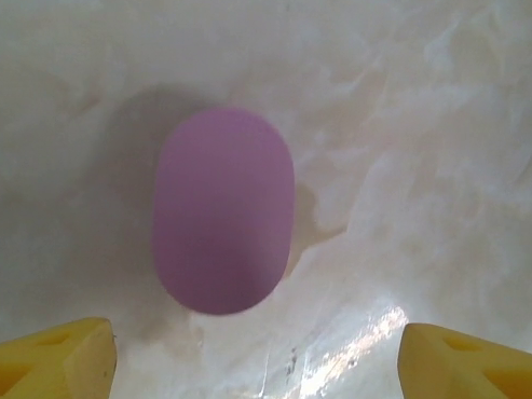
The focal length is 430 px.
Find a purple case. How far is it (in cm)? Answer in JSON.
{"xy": [221, 208], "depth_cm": 11.9}
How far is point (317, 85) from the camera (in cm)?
15.3
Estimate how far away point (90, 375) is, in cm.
7.9
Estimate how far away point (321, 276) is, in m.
0.152
